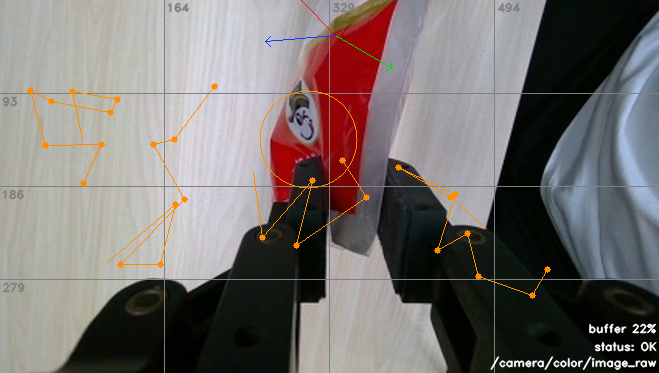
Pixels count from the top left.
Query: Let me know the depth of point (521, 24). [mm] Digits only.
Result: 301
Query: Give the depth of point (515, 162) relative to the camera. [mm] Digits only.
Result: 398
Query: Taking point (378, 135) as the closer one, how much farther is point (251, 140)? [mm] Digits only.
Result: 251
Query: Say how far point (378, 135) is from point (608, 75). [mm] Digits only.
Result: 398
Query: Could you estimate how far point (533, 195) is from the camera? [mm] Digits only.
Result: 387
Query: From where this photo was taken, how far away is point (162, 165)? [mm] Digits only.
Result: 357
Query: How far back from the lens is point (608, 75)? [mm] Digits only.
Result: 353
